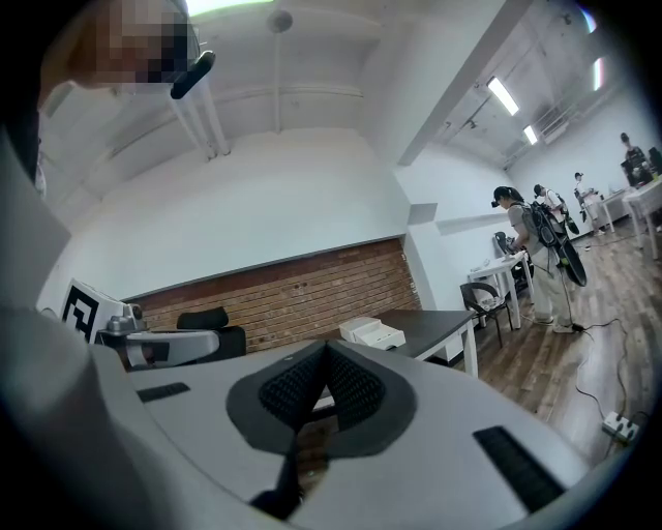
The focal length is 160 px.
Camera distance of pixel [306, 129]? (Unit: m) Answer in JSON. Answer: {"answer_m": 1.62}
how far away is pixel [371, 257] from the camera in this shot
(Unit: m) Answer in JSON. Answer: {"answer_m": 1.49}
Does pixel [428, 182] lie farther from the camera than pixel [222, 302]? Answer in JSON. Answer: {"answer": true}
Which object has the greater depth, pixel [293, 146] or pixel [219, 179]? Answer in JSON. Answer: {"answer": "pixel [293, 146]"}
